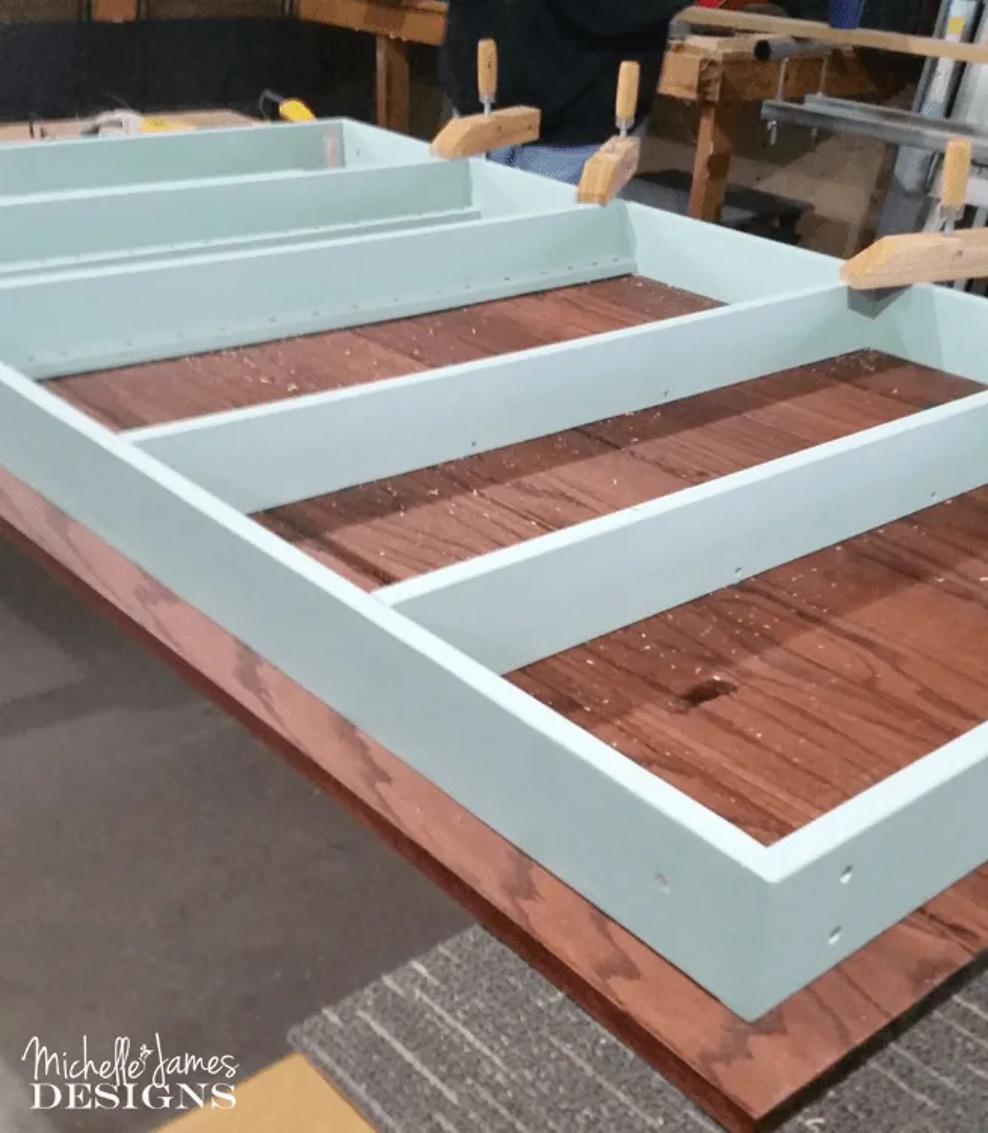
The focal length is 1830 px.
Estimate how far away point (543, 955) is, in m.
1.736
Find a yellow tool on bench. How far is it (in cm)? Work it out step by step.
Location: (129, 124)
Opposite edges: (83, 127), (192, 126)
Size in the image = √((192 − 83)² + (127 − 126)²) = 109 px
True size ≈ 21.2 cm
Distance = focal length × true size / size in the image = 1830 × 21.2 / 109 = 355.9 cm
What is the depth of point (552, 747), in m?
1.728
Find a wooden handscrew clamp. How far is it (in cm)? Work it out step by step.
Location: (615, 148)
Opposite edges: (598, 203), (638, 65)
Size in the image = √((638 − 598)² + (203 − 65)²) = 144 px
True size ≈ 21.7 cm
Distance = focal length × true size / size in the image = 1830 × 21.7 / 144 = 275.8 cm
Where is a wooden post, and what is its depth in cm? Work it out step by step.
Location: (712, 159)
Opposite edges: (703, 219), (721, 101)
Size in the image = √((721 − 703)² + (219 − 101)²) = 119 px
True size ≈ 26.8 cm
Distance = focal length × true size / size in the image = 1830 × 26.8 / 119 = 412.1 cm
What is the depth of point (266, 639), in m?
1.923
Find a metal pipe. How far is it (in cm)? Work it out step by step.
Location: (789, 49)
Opposite edges: (754, 52), (833, 46)
Size in the image = √((833 − 754)² + (52 − 46)²) = 79 px
True size ≈ 17.3 cm
Distance = focal length × true size / size in the image = 1830 × 17.3 / 79 = 400.7 cm
